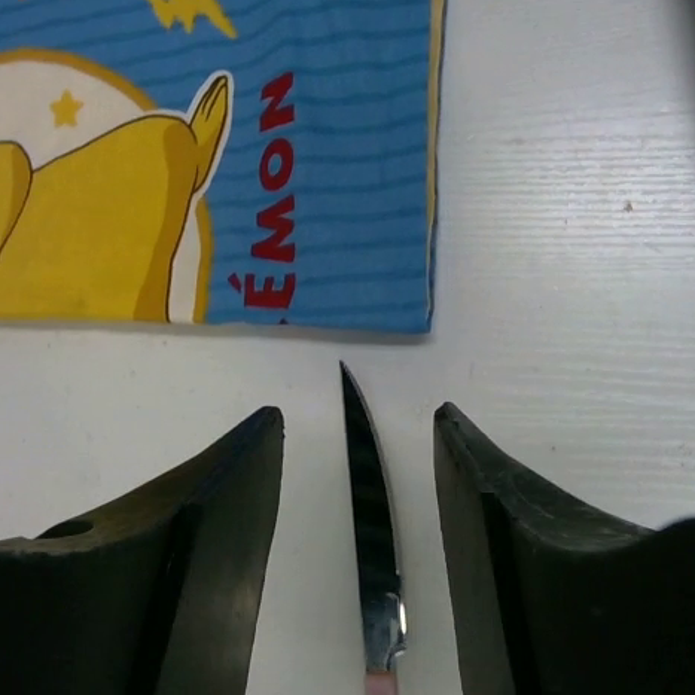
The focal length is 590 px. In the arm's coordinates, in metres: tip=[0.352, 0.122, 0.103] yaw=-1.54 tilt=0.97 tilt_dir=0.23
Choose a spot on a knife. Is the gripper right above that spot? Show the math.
Knife: pixel (369, 554)
Where the gripper would land: (422, 406)
Gap right in the image ~ -0.022 m
Gap up in the image ~ -0.056 m
Image right, in the arm's axes = (cos(yaw), sin(yaw)) = (cos(-1.54), sin(-1.54)) = (0.031, -1.000)
Image up, in the arm's axes = (-sin(yaw), cos(yaw)) = (1.000, 0.031)
Move = gap right * image right + gap up * image up = -0.022 * (0.031, -1.000) + (-0.056) * (1.000, 0.031) = (-0.057, 0.020) m
Target = tip + move = (0.352, 0.122) + (-0.057, 0.020) = (0.295, 0.142) m
Length of the move = sqrt((-0.057)**2 + 0.020**2) = 0.060 m
Lined up (within 0.02 m)? 0.060 >= 0.02, so no
